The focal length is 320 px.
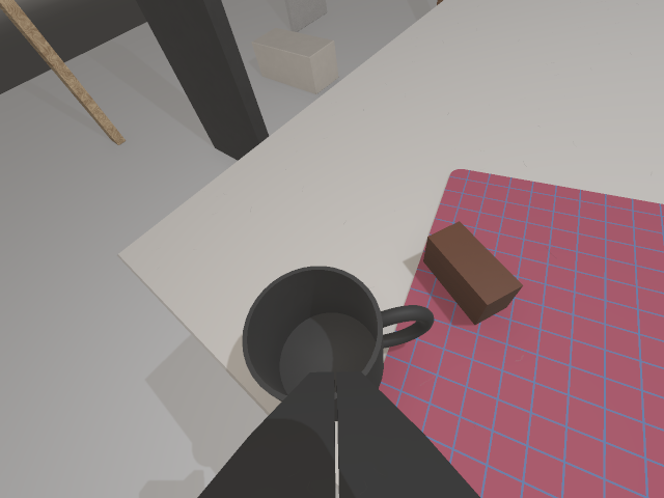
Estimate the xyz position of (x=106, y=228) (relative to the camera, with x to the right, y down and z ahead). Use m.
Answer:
(-1.263, -0.113, 1.767)

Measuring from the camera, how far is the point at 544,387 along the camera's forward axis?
221 mm

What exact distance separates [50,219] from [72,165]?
51.1cm

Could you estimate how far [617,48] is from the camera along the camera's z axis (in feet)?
1.450

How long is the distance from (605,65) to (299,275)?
1.685ft

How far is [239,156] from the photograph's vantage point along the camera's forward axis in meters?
1.879

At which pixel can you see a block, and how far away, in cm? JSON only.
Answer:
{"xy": [470, 273], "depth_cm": 23.6}

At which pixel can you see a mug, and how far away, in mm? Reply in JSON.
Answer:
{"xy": [322, 329], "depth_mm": 263}

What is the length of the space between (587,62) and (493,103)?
15.6cm

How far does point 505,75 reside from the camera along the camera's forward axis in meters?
0.443

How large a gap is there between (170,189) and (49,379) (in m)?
1.085

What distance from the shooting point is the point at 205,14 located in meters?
1.148

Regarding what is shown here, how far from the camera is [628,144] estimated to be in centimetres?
33.9

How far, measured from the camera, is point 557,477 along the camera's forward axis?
0.633ft

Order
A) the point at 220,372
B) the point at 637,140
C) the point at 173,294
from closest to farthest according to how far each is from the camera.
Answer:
1. the point at 173,294
2. the point at 637,140
3. the point at 220,372

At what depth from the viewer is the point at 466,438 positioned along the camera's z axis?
0.211 m

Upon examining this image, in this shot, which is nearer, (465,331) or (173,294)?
(465,331)

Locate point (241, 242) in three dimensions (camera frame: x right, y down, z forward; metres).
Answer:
(-0.097, -0.007, 0.338)

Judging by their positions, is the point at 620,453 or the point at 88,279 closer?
the point at 620,453
